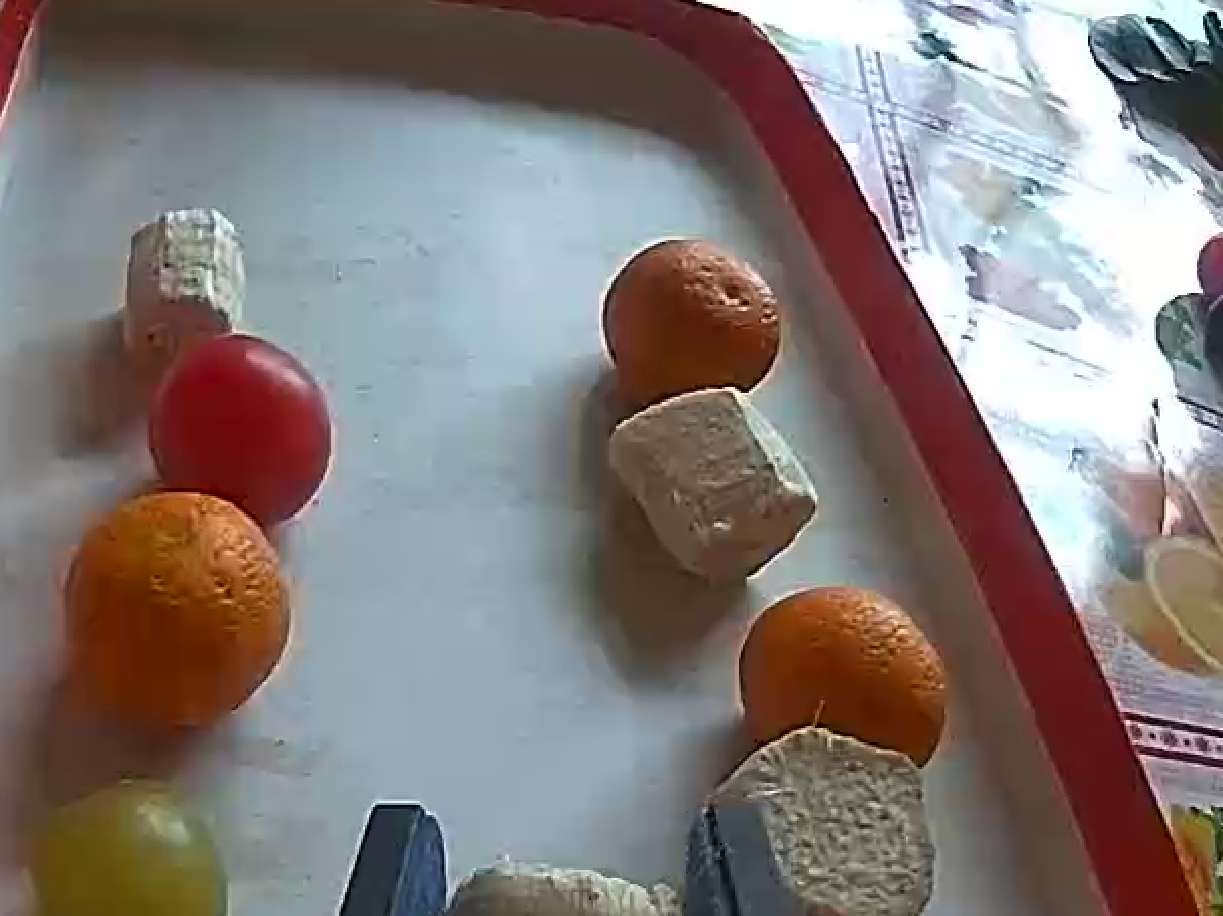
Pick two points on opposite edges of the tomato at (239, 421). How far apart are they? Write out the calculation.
Physical span ≈ 3.0 cm
Edge pixels: (158, 388), (329, 457)
Apparent span = √((329 − 158)² + (457 − 388)²) = 184 px
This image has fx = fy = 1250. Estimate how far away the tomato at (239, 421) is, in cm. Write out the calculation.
Distance from the camera = focal length × physical span / apparent span = 1250 × 3.0 / 184 = 20.4 cm
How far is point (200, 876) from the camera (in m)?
0.15
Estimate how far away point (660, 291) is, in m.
0.24
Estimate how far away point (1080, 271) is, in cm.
36.4
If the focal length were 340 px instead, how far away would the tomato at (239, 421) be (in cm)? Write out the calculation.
Distance from the camera = focal length × physical span / apparent span = 340 × 3.0 / 184 = 5.5 cm
